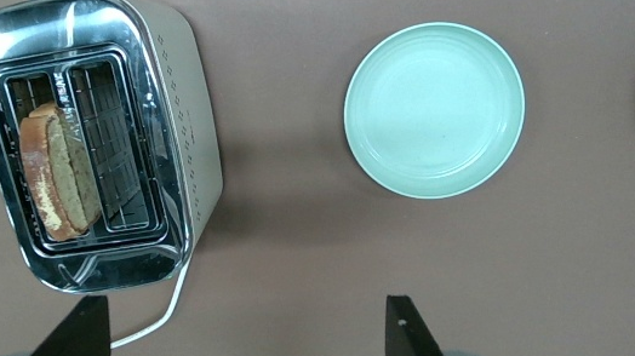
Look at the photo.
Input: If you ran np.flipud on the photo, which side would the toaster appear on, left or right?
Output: left
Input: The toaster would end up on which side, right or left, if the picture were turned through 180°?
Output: right
